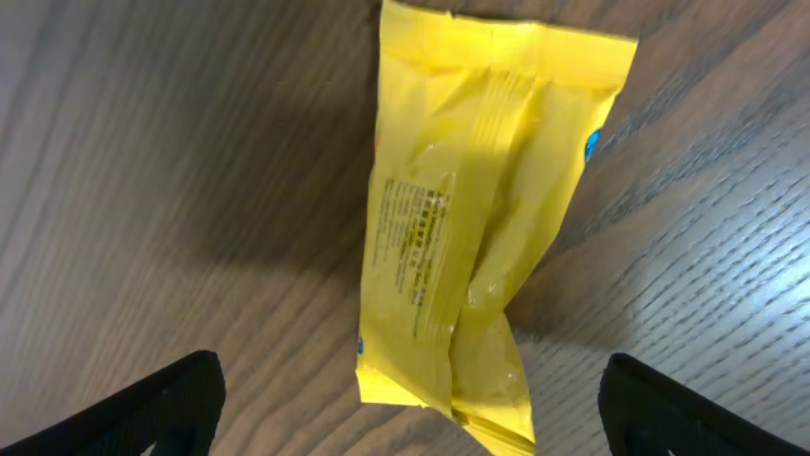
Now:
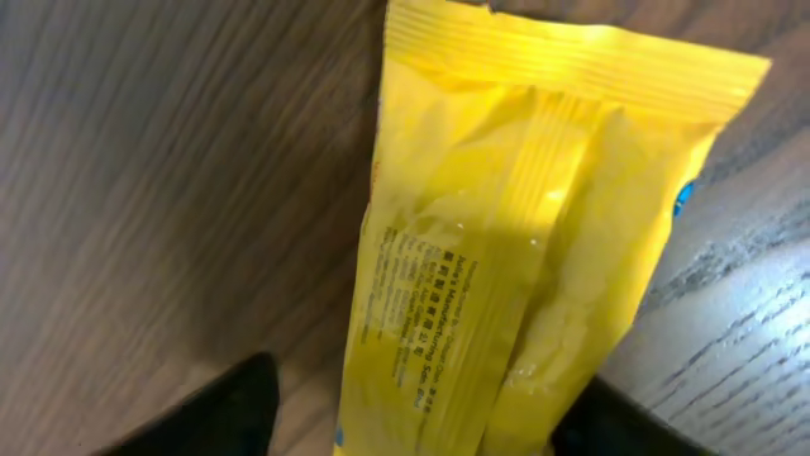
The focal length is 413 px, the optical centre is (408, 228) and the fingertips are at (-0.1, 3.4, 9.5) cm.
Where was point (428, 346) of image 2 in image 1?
[419, 259]
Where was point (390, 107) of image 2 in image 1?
[386, 89]
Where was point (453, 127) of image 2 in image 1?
[432, 101]
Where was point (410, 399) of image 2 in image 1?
[408, 299]
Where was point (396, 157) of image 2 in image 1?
[392, 126]
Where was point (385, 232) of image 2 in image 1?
[386, 182]
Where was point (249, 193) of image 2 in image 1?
[282, 165]
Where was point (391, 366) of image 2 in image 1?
[394, 277]
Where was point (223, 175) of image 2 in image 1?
[261, 153]
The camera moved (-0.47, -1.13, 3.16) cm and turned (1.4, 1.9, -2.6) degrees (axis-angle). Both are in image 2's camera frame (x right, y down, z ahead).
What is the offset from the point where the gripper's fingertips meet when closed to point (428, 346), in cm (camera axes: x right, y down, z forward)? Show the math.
In image 1: (419, 259)
Lens distortion: small
With the camera's turn undone = (419, 259) rotated by (-1.4, -1.9, 2.6) degrees = (404, 269)
Disparity in y = 269 − 346 = -77 px
Pixels from centre = 269 − 228 = 41 px
Depth = (focal length × move down − pixels from centre × move ahead) ÷ disparity = (413 × (-1.13) − 41 × 3.16) ÷ (-77) = (-466.69 − 129.56) ÷ (-77) = -596.25 ÷ (-77) = 7.7 cm
Right of the camera = (x − centre x) × depth ÷ focal length = (428 − 408) × 7.7 ÷ 413 = 0.4 cm
Down from the camera = (y − centre y) × depth ÷ focal length = (346 − 228) × 7.7 ÷ 413 = 2.2 cm
Offset = (right, down, depth) − fingertips = (0.4, 2.2, 7.7) − (-0.1, 3.4, 9.5) = (0.5, -1.2, -1.8) cm
Between the fingers? no
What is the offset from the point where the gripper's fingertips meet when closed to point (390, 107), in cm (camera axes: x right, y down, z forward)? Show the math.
In image 1: (386, 89)
Lens distortion: small, but the parallax is too slight for a reliable depth
Estimated depth ≈ 9.0 cm
Right of the camera = (x − centre x) × depth ÷ focal length = (390 − 408) × 9.0 ÷ 413 = -0.4 cm
Down from the camera = (y − centre y) × depth ÷ focal length = (107 − 228) × 9.0 ÷ 413 = -2.6 cm
Offset = (right, down, depth) − fingertips = (-0.4, -2.6, 9.0) − (-0.1, 3.4, 9.5) = (-0.3, -6.0, -0.5) cm
Between the fingers? no
